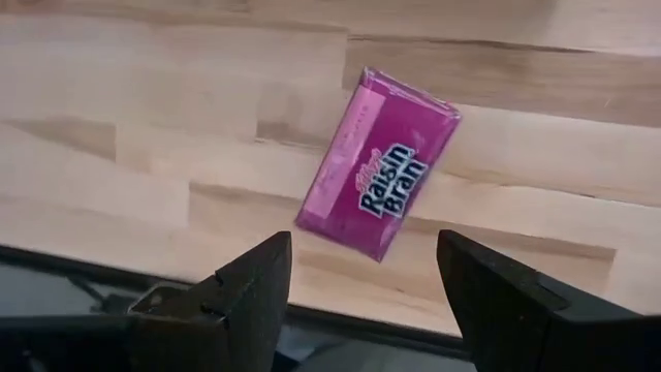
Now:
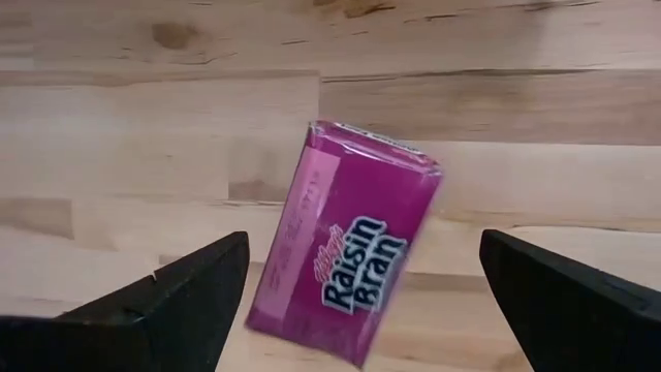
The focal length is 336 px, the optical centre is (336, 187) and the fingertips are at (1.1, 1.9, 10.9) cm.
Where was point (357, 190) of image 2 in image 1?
[396, 124]
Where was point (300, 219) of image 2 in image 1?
[348, 142]
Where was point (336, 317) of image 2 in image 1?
[367, 220]
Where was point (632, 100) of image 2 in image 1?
[622, 83]
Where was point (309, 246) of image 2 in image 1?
[353, 163]
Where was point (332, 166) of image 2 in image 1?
[378, 103]
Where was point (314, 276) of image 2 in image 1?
[355, 186]
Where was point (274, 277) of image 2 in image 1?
[323, 186]
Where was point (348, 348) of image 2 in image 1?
[373, 244]
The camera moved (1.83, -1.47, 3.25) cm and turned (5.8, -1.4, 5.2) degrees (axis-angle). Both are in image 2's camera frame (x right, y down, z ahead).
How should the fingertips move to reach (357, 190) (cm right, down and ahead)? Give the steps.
Same point in image 1: (396, 124)
Lens distortion: small
Without the rotation = (396, 124) rotated by (-5.8, 1.4, -5.2) degrees = (399, 153)
Parallax in x = 399 - 357 = 42 px
Pixels from centre = 399 - 336 = 63 px
Depth = (focal length × move right - pixels from centre × move ahead) / parallax = (336 × 1.83 - 63 × 3.25) / 42 = (614.88 - 204.75) / 42 = 410.13 / 42 = 9.8 cm
Right of the camera = (x - centre x) × depth / focal length = (357 - 336) × 9.8 / 336 = 0.6 cm
Down from the camera = (y - centre y) × depth / focal length = (190 - 187) × 9.8 / 336 = 0.1 cm
From the fingertips = (right, down, depth) - fingertips = (0.6, 0.1, 9.8) - (1.1, 1.9, 10.9) = (-0.5, -1.8, -1.1) cm
Between the fingers? no
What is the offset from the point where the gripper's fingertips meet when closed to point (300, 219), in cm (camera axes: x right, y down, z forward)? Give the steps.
Same point in image 1: (348, 142)
Lens distortion: small
Without the rotation = (348, 142) rotated by (-5.8, 1.4, -5.2) degrees = (354, 175)
Parallax in x = 354 - 300 = 54 px
Pixels from centre = 354 - 336 = 18 px
Depth = (focal length × move right - pixels from centre × move ahead) / parallax = (336 × 1.83 - 18 × 3.25) / 54 = (614.88 - 58.5) / 54 = 556.38 / 54 = 10.3 cm
Right of the camera = (x - centre x) × depth / focal length = (300 - 336) × 10.3 / 336 = -1.1 cm
Down from the camera = (y - centre y) × depth / focal length = (219 - 187) × 10.3 / 336 = 1.0 cm
From the fingertips = (right, down, depth) - fingertips = (-1.1, 1.0, 10.3) - (1.1, 1.9, 10.9) = (-2.2, -0.9, -0.6) cm
Between the fingers? maybe
